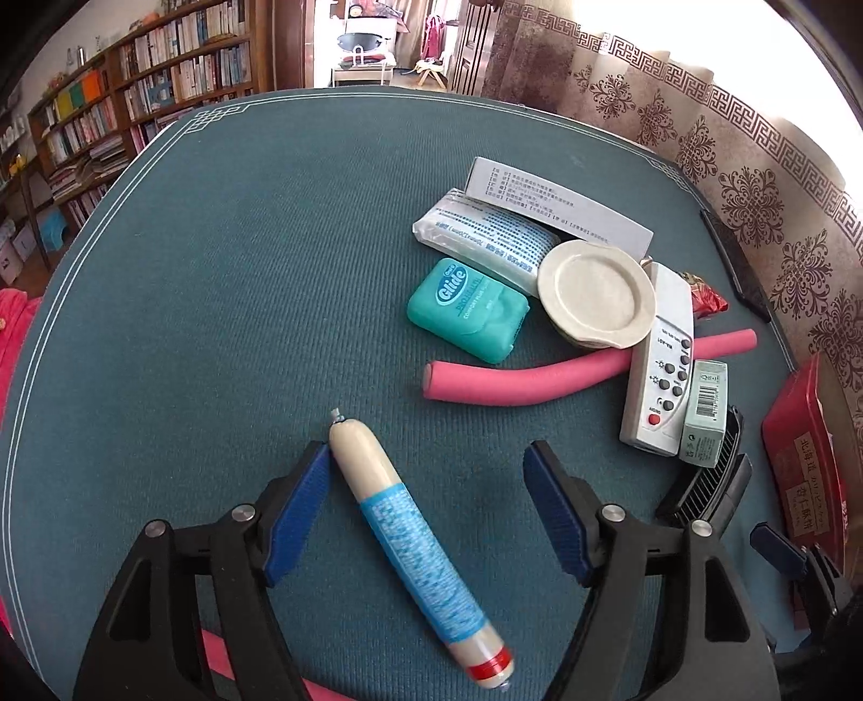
If the white round lid were slid sideways to the nearer side edge of the photo, which edge would it reach, right or left? -> right
Imagine arms parked at each side of the frame. Which arm, right or left, would need to stretch more to reach the white round lid? -> left
